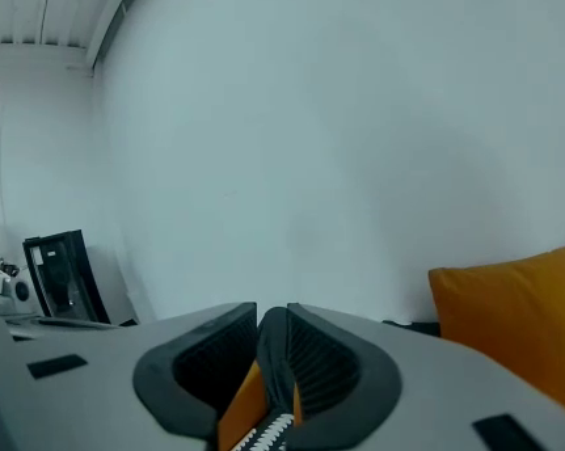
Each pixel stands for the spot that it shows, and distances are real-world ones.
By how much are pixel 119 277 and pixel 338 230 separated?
1.950 metres

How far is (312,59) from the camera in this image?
378 millimetres

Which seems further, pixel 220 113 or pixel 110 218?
pixel 110 218

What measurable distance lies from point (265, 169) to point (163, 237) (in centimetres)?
74.7

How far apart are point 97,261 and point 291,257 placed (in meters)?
1.845

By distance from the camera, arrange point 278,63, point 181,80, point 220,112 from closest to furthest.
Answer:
point 278,63
point 220,112
point 181,80

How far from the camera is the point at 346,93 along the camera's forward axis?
1.205ft

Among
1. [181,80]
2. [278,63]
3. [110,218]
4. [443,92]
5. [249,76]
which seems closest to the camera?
[443,92]

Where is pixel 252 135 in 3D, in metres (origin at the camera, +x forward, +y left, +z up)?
(0.519, 0.084, 0.252)

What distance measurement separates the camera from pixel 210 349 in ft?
0.222

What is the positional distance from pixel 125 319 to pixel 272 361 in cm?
175.6

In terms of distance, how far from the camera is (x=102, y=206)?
1.401m

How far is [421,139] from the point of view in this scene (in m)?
0.320

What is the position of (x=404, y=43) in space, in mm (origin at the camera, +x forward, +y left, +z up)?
(273, -256, 362)

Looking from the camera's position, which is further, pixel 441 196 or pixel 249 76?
pixel 249 76

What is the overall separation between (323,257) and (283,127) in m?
0.341

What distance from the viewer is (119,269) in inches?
58.23

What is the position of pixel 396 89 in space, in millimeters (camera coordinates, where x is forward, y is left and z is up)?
(315, -233, 266)

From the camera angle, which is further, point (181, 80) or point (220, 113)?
point (181, 80)

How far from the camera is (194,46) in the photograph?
55.8cm

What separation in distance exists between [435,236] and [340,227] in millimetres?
204

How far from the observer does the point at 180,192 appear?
30.29 inches

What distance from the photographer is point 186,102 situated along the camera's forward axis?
639 millimetres
